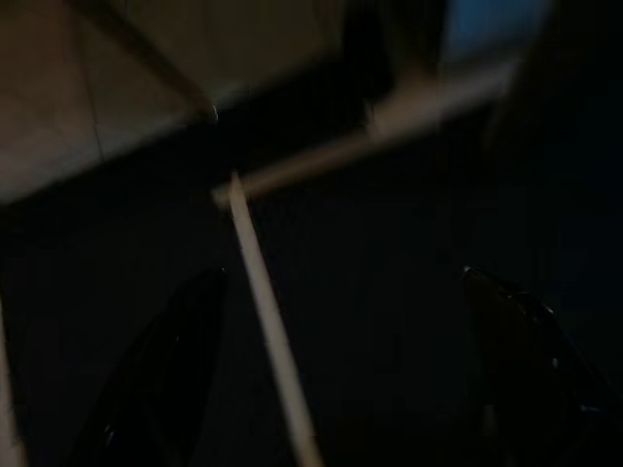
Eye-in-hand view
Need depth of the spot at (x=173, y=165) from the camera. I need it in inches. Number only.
33.8
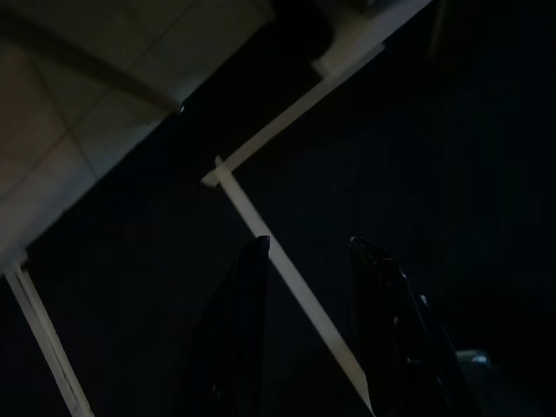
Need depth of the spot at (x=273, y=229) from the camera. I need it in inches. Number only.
29.4
